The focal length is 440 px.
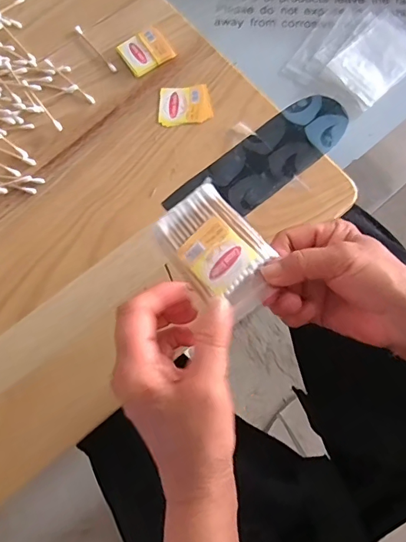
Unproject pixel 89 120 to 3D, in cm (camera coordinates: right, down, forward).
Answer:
(-11.1, -14.9, 42.1)

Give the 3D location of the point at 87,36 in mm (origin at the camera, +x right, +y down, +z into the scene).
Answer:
(-121, -246, 437)

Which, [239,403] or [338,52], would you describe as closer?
[338,52]

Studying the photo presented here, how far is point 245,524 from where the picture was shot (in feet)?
1.09

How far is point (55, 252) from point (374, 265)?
0.889ft

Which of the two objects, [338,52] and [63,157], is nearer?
[63,157]

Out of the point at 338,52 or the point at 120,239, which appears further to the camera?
the point at 338,52

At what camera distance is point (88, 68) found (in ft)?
1.41

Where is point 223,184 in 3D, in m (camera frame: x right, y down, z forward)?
(0.019, -0.081, 0.398)

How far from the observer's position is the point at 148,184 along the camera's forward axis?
400mm

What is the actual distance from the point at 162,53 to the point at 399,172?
0.65m

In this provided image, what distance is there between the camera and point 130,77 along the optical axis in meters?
0.42

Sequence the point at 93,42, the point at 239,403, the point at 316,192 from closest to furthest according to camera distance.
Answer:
the point at 316,192
the point at 93,42
the point at 239,403

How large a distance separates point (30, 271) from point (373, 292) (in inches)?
11.27

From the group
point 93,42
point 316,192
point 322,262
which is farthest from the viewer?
point 93,42

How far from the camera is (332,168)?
0.39m

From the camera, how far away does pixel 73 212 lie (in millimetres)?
404

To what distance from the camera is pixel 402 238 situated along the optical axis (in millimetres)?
891

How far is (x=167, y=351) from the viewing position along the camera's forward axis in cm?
32.9

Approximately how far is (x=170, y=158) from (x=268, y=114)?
104 mm

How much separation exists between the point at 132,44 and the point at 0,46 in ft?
0.44

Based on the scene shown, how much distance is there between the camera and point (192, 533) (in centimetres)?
25.5

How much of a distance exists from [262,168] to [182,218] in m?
0.13
